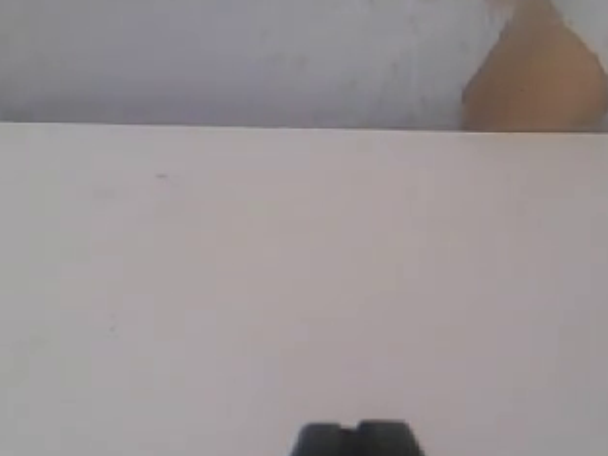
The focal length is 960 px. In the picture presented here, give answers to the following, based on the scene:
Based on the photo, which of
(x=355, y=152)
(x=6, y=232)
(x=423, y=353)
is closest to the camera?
(x=423, y=353)

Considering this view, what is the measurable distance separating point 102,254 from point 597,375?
0.29 m

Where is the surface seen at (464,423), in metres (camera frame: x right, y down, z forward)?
(0.070, 0.085, 0.415)

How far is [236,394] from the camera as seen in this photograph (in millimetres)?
443

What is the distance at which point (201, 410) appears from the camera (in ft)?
1.43

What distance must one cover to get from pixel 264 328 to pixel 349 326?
44 millimetres

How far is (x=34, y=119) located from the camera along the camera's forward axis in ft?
2.60

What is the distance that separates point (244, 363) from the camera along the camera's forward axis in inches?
18.31

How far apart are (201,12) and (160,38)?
0.132 ft

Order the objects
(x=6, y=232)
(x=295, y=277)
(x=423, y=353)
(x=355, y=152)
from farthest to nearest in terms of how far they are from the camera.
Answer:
(x=355, y=152) > (x=6, y=232) > (x=295, y=277) > (x=423, y=353)

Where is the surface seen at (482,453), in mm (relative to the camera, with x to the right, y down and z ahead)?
(75, 94, 400)

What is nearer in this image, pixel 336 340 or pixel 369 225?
pixel 336 340

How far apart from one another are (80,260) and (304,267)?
0.13 metres

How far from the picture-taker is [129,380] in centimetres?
46.0

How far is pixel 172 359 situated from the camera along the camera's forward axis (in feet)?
1.54

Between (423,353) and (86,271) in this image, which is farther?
(86,271)

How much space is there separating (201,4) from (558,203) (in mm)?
297

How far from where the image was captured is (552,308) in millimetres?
486

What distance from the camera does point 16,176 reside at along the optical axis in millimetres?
670

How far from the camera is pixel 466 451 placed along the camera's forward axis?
401 millimetres

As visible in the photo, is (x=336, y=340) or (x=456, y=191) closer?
(x=336, y=340)

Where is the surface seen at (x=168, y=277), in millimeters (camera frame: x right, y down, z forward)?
(-75, 28, 537)
